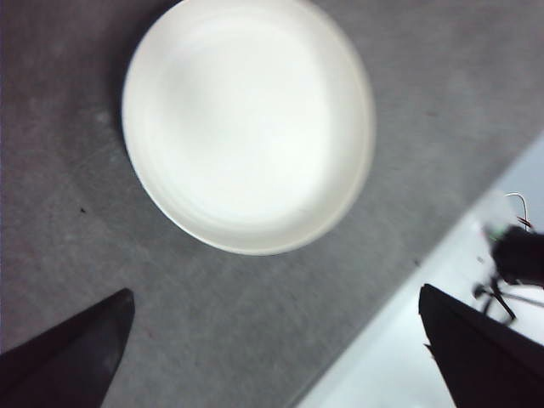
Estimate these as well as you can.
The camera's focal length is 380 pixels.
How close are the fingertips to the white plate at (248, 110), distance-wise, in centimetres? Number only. 23.2
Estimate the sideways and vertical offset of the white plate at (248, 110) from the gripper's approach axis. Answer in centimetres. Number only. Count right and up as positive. -2.6, 3.1
